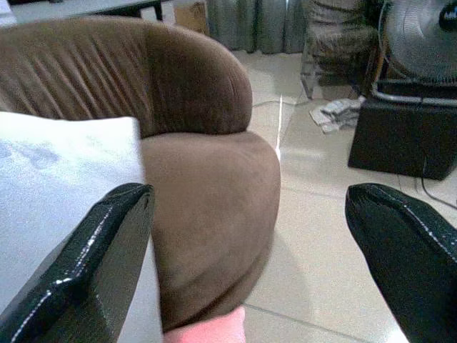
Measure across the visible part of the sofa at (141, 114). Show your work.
Actual size ≈ 89.4 cm
Edge pixels: (72, 20), (259, 275)
Apparent size = √((259 - 72)² + (275 - 20)²) = 316 px
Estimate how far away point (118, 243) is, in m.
0.07
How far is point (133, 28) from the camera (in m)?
0.86
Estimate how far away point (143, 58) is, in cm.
86.0
